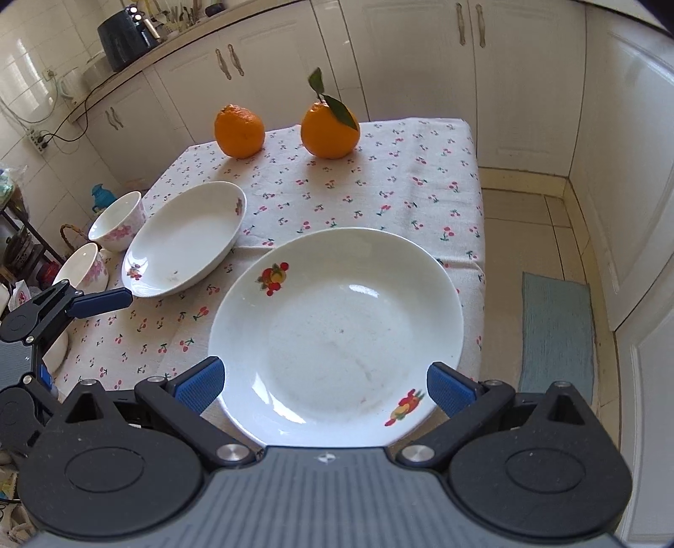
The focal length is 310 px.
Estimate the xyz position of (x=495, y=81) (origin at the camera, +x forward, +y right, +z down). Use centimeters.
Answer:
(70.6, 52.2, -63.9)

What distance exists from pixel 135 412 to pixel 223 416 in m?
0.16

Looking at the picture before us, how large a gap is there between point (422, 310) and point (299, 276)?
0.11m

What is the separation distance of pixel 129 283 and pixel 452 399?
35.2 centimetres

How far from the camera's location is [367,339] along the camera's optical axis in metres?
0.23

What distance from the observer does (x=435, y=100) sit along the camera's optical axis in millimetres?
845

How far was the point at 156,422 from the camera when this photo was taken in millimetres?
70

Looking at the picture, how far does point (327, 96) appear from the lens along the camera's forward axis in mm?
334

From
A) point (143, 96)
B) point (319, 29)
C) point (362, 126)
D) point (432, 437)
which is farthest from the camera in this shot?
point (143, 96)

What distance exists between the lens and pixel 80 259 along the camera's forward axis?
373mm

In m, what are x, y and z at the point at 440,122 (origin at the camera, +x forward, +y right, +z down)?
(0.405, 0.174, -0.253)

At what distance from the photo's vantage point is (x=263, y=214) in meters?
0.36

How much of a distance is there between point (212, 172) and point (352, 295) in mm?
373

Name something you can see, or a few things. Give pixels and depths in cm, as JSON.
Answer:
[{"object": "blue mat", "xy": [556, 333], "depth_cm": 67.6}]

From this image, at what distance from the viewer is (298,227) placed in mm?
334

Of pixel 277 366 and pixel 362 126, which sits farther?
pixel 362 126

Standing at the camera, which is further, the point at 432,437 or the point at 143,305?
the point at 143,305

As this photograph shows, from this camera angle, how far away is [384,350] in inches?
8.56
